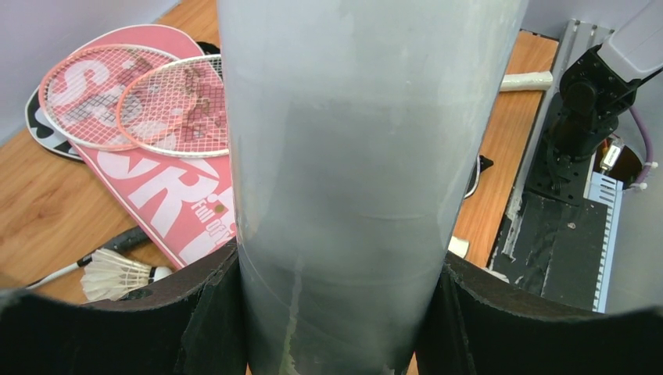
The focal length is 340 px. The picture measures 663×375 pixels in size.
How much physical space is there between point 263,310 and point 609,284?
45.9cm

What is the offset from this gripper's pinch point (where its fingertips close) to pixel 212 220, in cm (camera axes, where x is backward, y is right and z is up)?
(-25.3, -14.8, -1.8)

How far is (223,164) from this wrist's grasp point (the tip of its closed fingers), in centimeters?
33.8

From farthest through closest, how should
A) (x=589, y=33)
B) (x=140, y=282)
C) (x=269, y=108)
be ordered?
(x=589, y=33) > (x=140, y=282) > (x=269, y=108)

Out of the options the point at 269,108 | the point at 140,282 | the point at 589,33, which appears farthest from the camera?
the point at 589,33

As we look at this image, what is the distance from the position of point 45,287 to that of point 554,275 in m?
0.61

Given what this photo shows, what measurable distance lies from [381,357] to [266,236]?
48 millimetres

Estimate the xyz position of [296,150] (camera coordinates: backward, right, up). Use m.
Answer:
(-0.064, -0.008, 0.008)

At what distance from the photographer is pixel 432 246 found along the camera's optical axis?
0.08 m

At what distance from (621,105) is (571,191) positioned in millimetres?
118

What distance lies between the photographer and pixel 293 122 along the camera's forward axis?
0.202 ft

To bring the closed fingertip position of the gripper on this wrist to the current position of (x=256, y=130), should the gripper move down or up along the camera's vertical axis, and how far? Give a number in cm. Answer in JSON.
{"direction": "up", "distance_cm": 2.9}

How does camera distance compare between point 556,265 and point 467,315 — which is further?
point 556,265

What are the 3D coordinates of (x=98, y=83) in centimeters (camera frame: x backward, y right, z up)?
(-51.9, -37.1, 16.6)

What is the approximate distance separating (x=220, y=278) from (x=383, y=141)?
0.06 metres

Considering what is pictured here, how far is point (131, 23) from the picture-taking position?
2.086 feet

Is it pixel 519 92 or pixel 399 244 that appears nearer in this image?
pixel 399 244

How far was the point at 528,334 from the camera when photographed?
53mm

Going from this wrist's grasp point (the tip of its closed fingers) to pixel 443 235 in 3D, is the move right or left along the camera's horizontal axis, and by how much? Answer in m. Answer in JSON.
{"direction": "right", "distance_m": 0.027}

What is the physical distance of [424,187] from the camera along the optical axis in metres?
0.07

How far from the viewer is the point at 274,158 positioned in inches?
2.63

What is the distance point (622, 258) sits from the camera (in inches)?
15.99

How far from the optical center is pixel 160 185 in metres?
0.43

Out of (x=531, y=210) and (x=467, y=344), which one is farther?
(x=531, y=210)

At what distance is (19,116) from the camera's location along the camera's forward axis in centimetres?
53.8

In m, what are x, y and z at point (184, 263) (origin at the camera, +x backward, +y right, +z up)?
(-0.377, -0.171, -0.082)

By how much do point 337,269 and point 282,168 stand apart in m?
0.03
